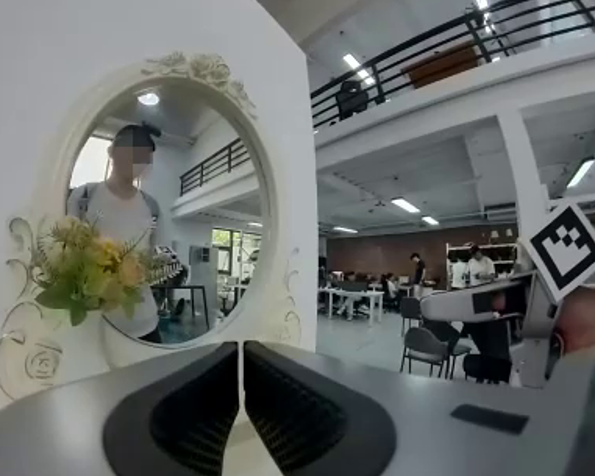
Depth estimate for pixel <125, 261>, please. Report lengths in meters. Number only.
0.23
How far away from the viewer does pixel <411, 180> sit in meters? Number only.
4.22
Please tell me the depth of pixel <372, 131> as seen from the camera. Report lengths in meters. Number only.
2.81
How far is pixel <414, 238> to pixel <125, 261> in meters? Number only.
7.43
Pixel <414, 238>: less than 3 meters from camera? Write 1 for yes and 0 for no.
0
